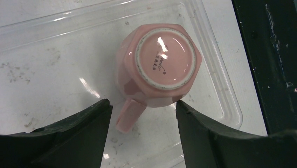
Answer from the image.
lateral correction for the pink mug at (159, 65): Right: 0.5 inches
